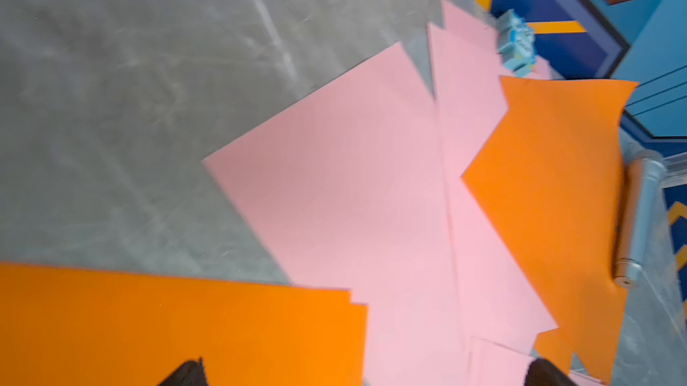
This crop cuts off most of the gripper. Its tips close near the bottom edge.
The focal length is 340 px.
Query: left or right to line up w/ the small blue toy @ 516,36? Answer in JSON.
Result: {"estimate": "right"}
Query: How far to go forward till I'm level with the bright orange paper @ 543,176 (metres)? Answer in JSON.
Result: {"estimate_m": 0.305}
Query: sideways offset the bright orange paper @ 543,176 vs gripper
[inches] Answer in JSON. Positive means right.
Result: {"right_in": 8.3}
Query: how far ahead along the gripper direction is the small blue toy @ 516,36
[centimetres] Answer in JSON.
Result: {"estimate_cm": 38.1}
